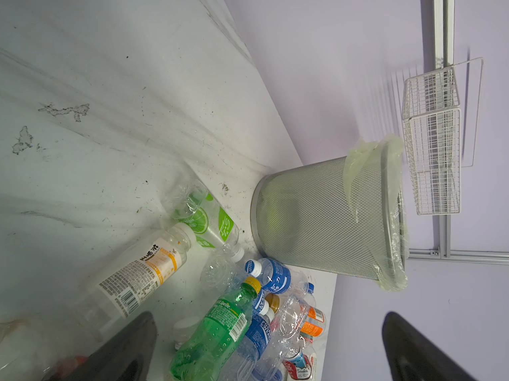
Considering only the image's vertical axis, the way the green soda bottle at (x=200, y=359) lies from the blue label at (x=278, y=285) is down.
For the blue label at (x=278, y=285) to end up where the yellow cap at (x=251, y=280) is, the camera-frame move is 1.9 inches to the left, 1.9 inches up and 4.2 inches back.
the depth move for the blue label to reach the green soda bottle, relative to the camera, is closer
